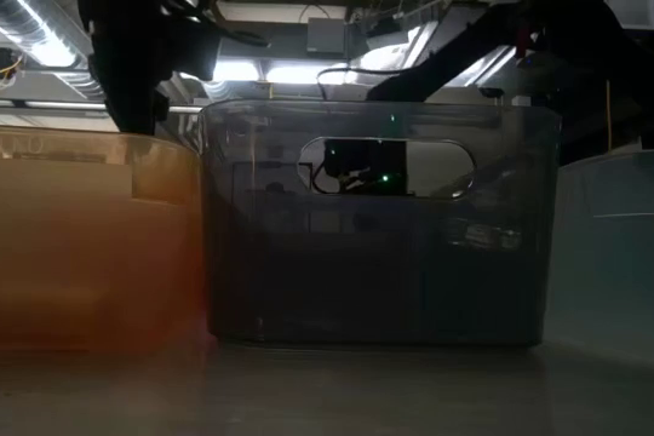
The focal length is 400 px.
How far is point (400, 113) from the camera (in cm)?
60.9
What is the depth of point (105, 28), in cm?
34.0
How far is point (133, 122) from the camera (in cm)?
32.9
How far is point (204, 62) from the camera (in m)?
0.384
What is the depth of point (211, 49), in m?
0.367
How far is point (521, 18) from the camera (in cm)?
49.7
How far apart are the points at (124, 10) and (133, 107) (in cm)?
7.6
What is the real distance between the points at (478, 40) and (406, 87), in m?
0.110
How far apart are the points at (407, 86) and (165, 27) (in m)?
0.390
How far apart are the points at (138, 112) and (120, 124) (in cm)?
5.0
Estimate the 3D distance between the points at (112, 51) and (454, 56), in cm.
44.9
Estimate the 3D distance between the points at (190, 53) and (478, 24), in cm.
40.1
